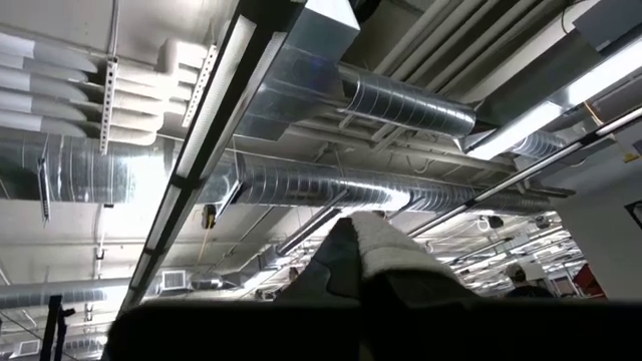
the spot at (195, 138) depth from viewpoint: 1.75 meters.
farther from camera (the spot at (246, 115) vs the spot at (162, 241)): The spot at (162, 241).
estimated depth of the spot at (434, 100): 2.42 meters.
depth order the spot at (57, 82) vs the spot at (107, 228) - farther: The spot at (107, 228).
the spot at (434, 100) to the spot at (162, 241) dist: 2.42 meters.
